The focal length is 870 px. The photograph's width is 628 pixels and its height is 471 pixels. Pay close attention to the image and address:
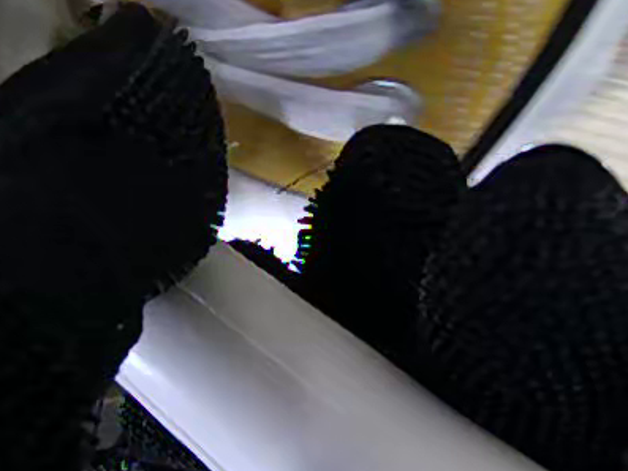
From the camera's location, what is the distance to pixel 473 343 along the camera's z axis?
0.304ft

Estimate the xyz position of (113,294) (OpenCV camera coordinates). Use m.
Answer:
(-0.018, 0.005, 0.075)

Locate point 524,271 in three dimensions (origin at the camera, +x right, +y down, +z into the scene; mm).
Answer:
(21, 4, 91)

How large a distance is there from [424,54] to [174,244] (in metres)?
0.038

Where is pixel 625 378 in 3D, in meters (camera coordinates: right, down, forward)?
(0.032, 0.015, 0.091)

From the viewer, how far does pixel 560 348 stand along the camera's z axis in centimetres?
8.9

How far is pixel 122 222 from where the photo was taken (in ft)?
0.259

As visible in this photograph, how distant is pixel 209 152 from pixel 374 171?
2.8 centimetres

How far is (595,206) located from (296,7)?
0.038 m

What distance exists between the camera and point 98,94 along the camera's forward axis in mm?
85

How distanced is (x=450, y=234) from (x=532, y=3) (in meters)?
0.027

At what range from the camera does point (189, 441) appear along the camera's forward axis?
10.6 centimetres

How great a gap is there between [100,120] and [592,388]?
0.056 meters

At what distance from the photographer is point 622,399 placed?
0.091 m

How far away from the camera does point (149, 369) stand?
4.22 inches

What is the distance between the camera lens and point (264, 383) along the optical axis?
0.320 feet

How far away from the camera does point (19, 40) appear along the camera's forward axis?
0.388 ft
